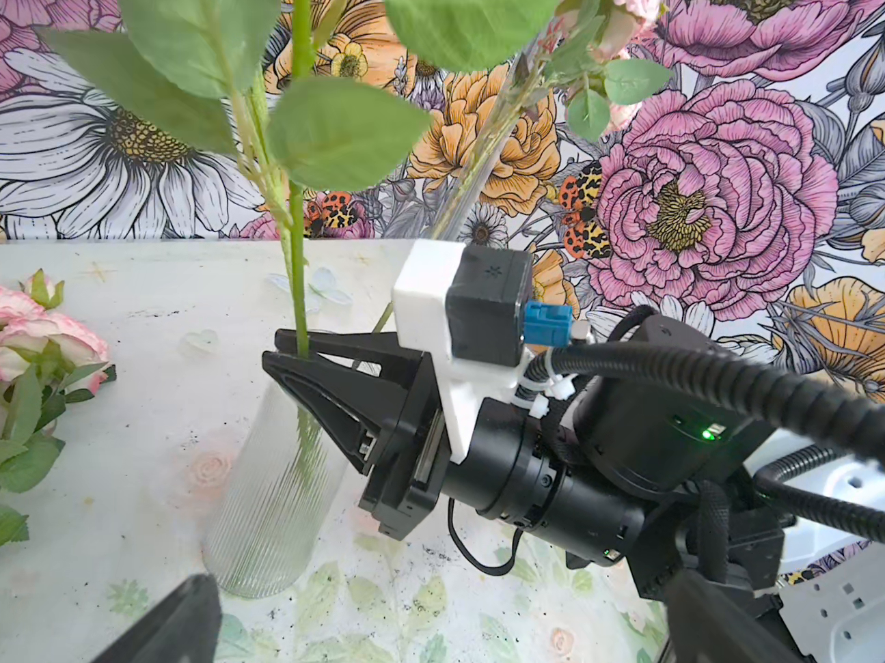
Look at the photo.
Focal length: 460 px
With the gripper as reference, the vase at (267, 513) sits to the left.
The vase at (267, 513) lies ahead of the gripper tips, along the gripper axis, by 7 in.
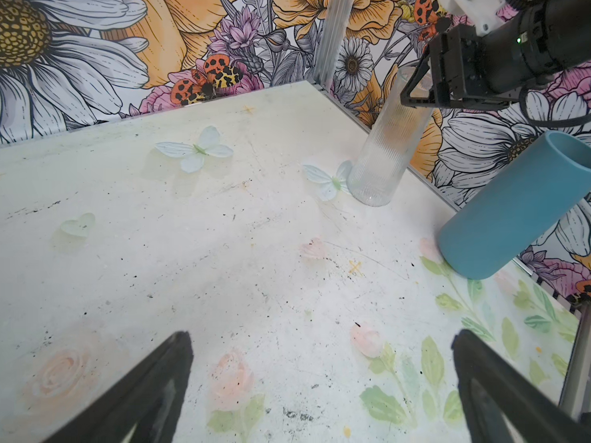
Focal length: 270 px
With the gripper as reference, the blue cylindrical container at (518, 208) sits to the right.
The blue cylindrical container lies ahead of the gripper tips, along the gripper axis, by 9 in.
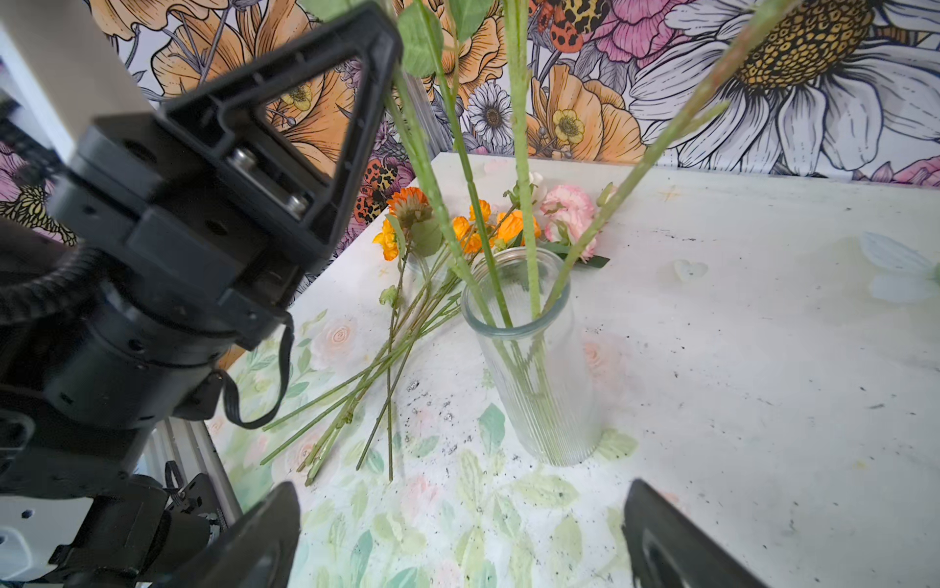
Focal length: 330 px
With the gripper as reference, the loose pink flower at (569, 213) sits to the right.
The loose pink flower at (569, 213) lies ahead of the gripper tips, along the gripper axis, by 14 in.
